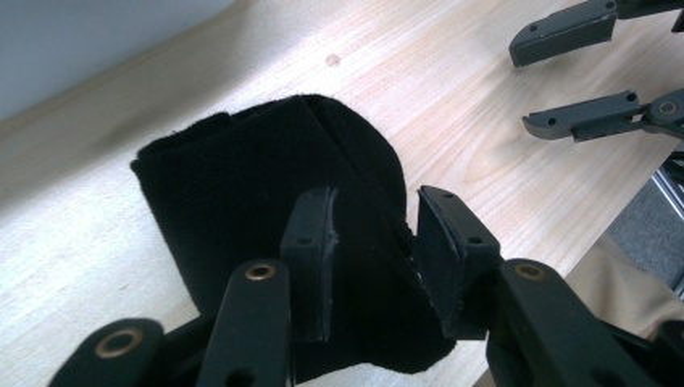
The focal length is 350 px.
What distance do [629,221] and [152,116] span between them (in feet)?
4.156

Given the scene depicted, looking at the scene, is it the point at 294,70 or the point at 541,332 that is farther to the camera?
the point at 294,70

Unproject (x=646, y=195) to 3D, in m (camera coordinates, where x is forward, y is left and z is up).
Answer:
(1.041, -0.911, -0.006)

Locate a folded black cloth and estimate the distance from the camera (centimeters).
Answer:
(266, 194), 9.9 centimeters

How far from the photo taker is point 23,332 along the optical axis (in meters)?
0.114

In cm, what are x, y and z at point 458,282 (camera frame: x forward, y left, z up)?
(7.2, -2.4, -1.8)

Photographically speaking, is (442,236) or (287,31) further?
(287,31)

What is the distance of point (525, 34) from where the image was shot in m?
0.160

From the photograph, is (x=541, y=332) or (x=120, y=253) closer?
(x=541, y=332)

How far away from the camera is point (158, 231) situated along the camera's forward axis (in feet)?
0.419

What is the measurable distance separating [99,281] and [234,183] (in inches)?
2.74

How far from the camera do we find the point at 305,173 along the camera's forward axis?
0.101m

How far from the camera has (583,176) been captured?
0.187 m

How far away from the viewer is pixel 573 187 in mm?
185

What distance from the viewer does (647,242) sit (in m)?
1.016

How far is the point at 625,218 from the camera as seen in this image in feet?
3.298

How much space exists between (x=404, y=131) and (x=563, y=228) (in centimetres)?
10.0

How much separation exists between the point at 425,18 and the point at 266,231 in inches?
5.35
